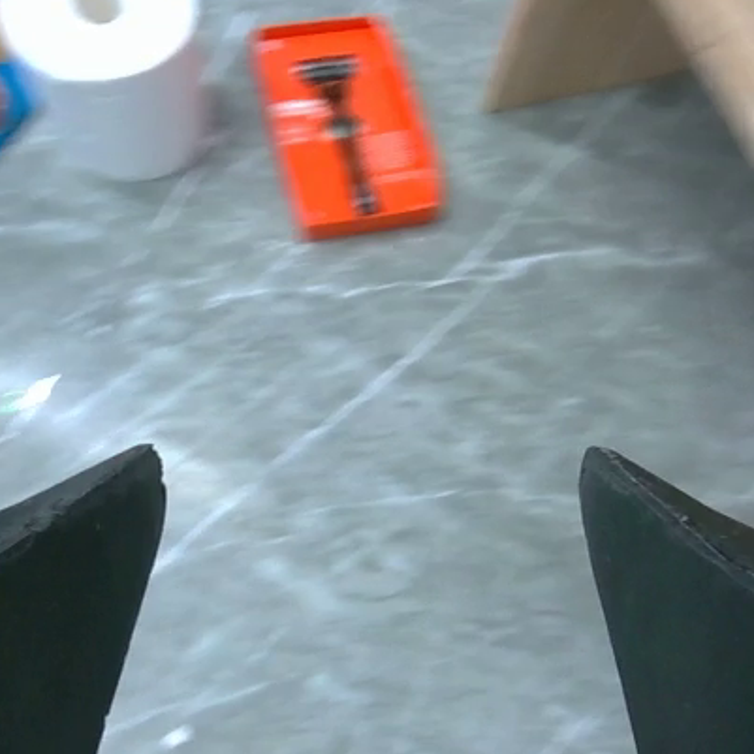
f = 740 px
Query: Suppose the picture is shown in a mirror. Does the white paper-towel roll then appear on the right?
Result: yes
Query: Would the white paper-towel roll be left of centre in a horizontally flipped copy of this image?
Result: no
